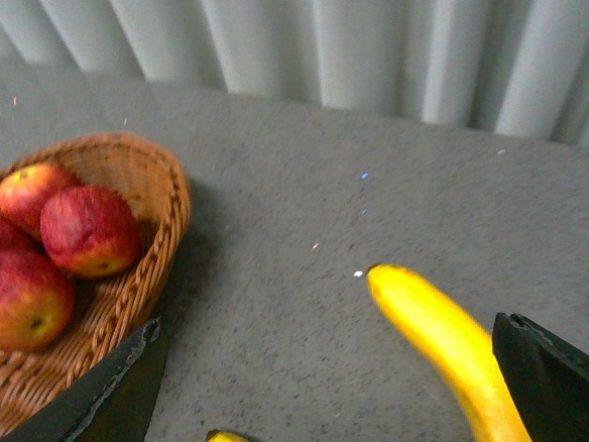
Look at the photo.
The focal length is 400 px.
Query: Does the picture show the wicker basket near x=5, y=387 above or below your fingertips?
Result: below
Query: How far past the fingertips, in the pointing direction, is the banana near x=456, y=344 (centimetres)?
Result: approx. 10.0 centimetres
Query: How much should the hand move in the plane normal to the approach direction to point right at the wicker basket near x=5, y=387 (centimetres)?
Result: left 21.5 centimetres / down 17.4 centimetres
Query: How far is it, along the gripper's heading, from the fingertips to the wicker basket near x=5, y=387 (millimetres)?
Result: approx. 122 millimetres
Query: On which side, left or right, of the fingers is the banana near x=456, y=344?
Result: right
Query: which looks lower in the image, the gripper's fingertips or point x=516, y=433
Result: point x=516, y=433
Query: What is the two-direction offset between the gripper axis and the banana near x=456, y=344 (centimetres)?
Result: right 9.5 centimetres / down 10.7 centimetres
